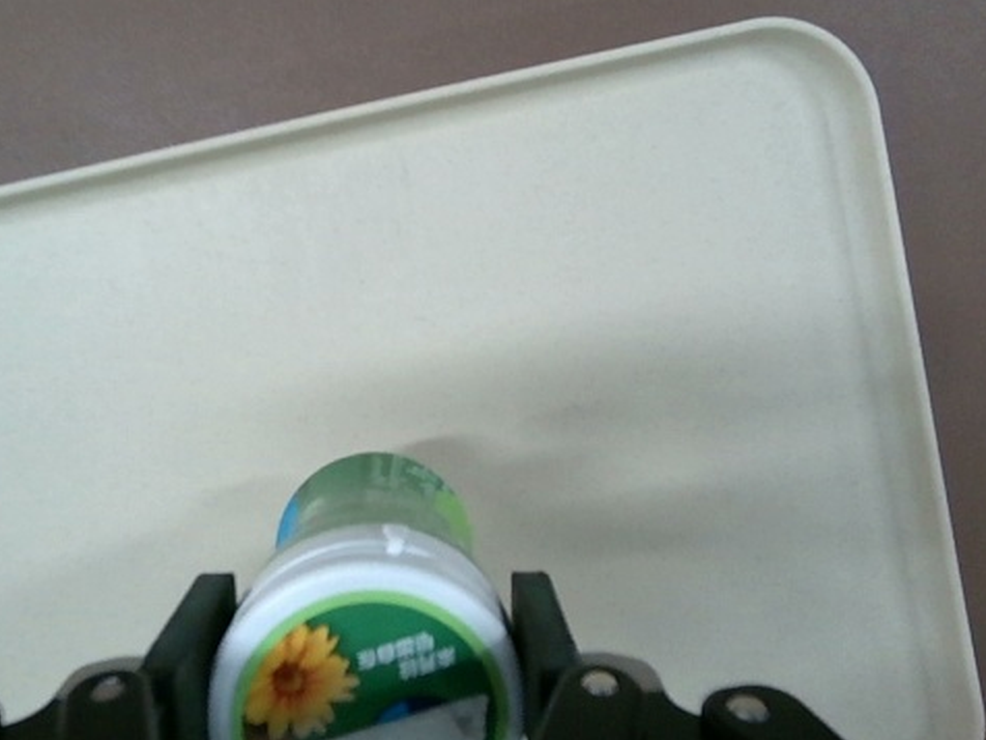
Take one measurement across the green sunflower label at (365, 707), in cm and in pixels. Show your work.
Physical span ≈ 4.6 cm
Opposite edges: (235, 707), (506, 707)
Apparent span = 506 − 235 = 271 px
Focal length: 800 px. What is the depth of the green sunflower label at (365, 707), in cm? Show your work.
Distance = focal length × physical span / apparent span = 800 × 4.6 / 271 = 13.6 cm
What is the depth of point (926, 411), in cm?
25.5
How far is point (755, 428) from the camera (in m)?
0.263
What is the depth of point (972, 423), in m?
0.267
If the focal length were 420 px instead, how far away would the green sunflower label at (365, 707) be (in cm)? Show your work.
Distance = focal length × physical span / apparent span = 420 × 4.6 / 271 = 7.1 cm
